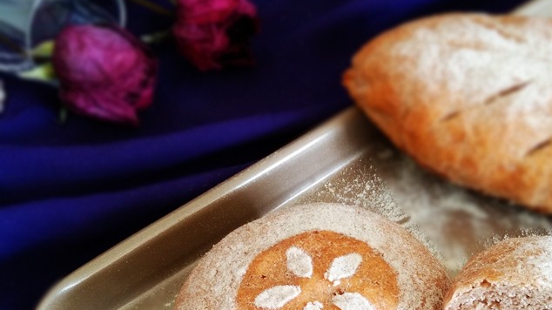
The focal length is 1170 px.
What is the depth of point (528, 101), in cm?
47.9
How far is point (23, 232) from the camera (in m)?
0.489
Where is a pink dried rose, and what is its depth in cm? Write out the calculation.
Position in the image: (104, 72)
Edges: (56, 37), (150, 104)
Span in the image = √((150 - 56)² + (104 - 37)²) = 115 px
Real span ≈ 5.0 cm
Distance = focal length · real span / span in the image = 1170 · 5.0 / 115 = 50.9 cm
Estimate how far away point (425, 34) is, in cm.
50.8
